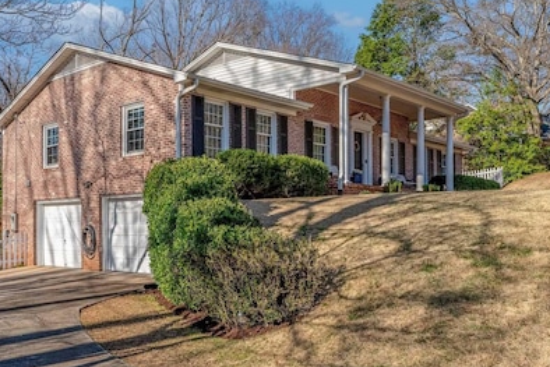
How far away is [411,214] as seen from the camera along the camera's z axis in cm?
952

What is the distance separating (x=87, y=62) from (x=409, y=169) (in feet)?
46.0

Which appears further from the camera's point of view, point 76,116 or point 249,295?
point 76,116

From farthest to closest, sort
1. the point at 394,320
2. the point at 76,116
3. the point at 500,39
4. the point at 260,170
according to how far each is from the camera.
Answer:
the point at 500,39 > the point at 76,116 > the point at 260,170 > the point at 394,320

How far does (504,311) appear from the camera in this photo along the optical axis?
553 centimetres

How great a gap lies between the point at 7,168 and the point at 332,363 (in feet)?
53.4

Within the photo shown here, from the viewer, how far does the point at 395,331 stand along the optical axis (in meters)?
5.64

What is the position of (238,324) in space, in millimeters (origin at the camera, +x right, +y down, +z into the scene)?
(-474, 1800, 6792)

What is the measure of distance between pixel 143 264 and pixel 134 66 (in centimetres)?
513

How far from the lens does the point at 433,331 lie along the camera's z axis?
17.9 ft

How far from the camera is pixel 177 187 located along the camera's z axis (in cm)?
863

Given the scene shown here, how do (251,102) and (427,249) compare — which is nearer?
(427,249)

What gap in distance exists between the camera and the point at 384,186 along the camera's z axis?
59.0ft

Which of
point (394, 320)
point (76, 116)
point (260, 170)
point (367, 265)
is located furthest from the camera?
point (76, 116)

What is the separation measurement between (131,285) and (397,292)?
21.9ft

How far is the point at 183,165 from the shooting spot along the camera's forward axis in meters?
9.53

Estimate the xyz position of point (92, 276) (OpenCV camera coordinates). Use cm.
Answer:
(-456, 234, 1315)

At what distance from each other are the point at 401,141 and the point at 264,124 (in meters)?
9.05

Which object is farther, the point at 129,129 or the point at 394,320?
the point at 129,129

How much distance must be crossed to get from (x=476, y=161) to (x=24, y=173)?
2169 centimetres

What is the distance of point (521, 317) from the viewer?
535 cm

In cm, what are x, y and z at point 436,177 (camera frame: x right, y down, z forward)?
(680, -20, 2367)

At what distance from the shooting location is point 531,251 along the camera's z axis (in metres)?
6.91
